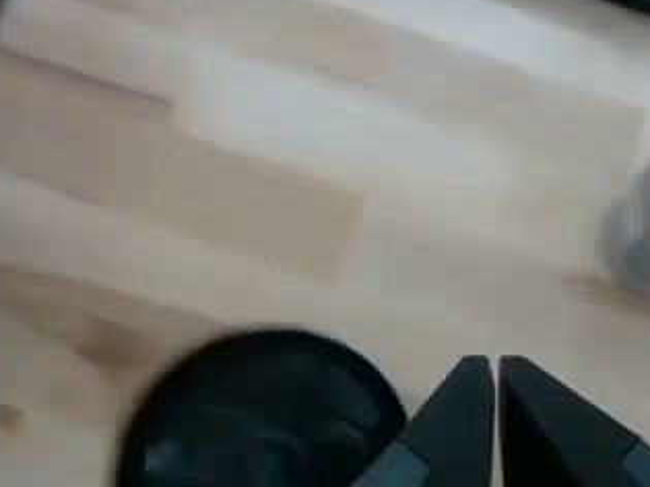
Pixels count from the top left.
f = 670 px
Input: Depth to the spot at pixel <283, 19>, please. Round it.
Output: 33 centimetres or so.
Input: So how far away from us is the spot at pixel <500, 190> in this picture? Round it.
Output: Around 30 centimetres.
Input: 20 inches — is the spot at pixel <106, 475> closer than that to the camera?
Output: Yes
